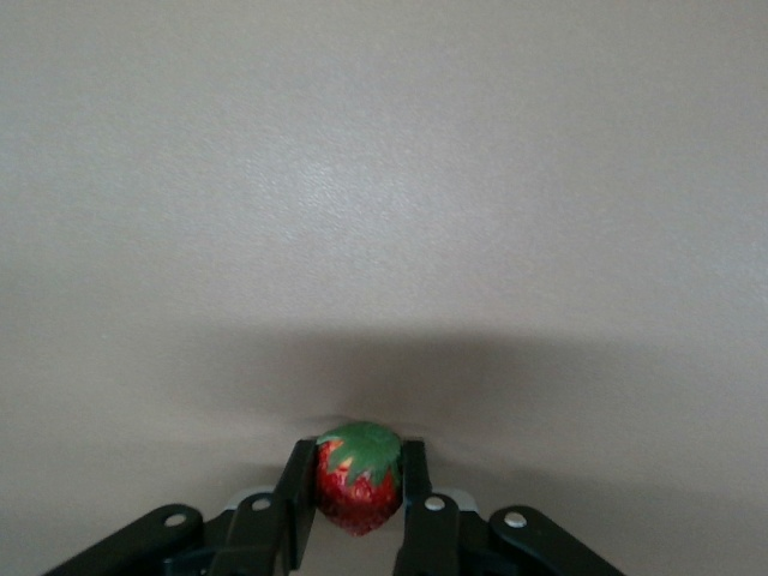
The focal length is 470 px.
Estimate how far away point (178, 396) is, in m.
0.164
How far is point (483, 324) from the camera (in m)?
0.161
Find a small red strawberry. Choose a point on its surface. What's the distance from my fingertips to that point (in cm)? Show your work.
Where the fingertips would meet: at (358, 469), depth ≈ 16.4 cm
Small red strawberry: at (358, 455), depth ≈ 14.2 cm
Forward = object depth - fingertip depth = 14.2 - 16.4 = -2.2 cm
Right of the fingertips ≈ 0.1 cm
Down from the fingertips ≈ -1.3 cm
Total distance = √(forward² + right² + down²) = √((-2.2)² + 0.1² + (-1.3)²) = 2.6 cm
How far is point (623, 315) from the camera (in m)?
0.160
